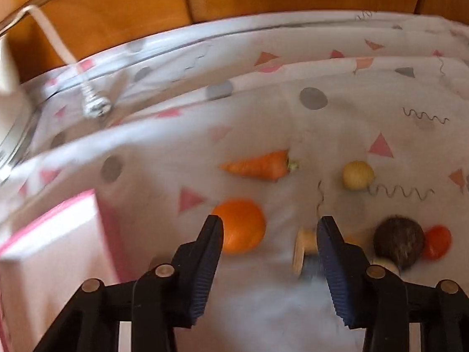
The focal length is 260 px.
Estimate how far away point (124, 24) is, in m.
0.285
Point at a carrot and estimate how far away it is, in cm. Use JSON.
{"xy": [274, 165], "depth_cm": 20.5}
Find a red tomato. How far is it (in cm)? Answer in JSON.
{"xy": [438, 237], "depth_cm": 15.9}
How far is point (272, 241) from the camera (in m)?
0.186
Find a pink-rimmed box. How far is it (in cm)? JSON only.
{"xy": [70, 239], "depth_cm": 17.4}
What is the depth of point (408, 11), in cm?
35.7
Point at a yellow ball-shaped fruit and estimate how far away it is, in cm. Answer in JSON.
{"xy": [357, 173], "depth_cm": 20.0}
